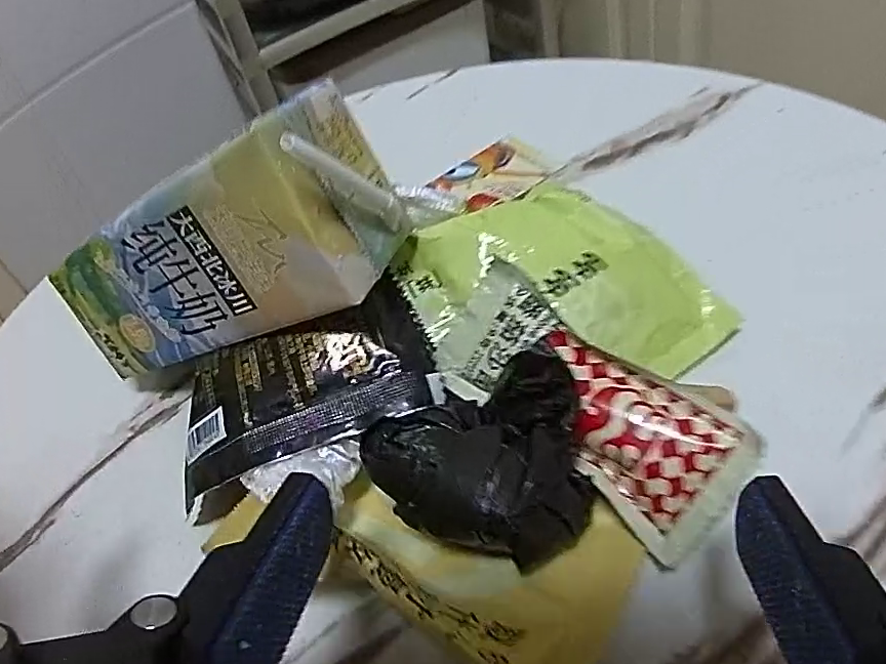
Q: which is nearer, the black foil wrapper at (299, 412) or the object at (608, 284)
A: black foil wrapper
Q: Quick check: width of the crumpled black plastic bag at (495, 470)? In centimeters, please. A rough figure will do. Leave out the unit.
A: 4
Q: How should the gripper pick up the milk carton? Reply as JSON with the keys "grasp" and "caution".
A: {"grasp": "Close the jaws across two opposite sides of the carton's body", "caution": "Squeeze gently and avoid pulling on the straw, as there may be liquid left inside"}
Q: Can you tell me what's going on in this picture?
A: A gripper is poised over a pile of packaging, including a drink carton, colourful packets and crumpled black plastic, on a white marble-patterned table.
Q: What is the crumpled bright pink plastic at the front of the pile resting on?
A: It's black, not pink, and rests on a yellow packet.
